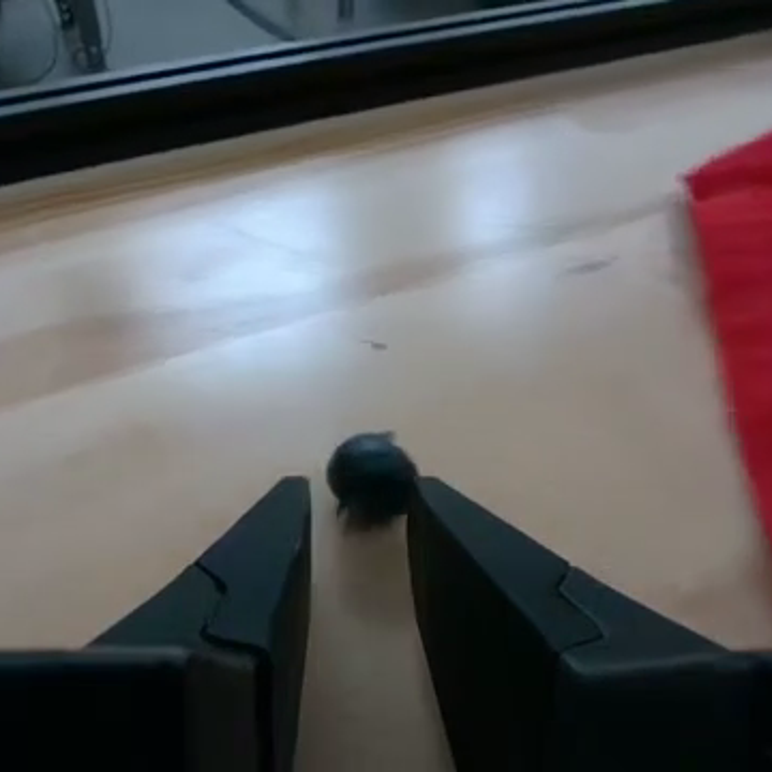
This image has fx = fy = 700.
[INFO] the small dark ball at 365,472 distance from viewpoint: 111 mm.
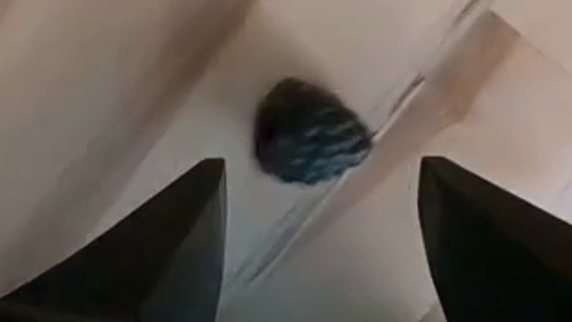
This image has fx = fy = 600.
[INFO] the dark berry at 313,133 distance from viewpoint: 125 mm.
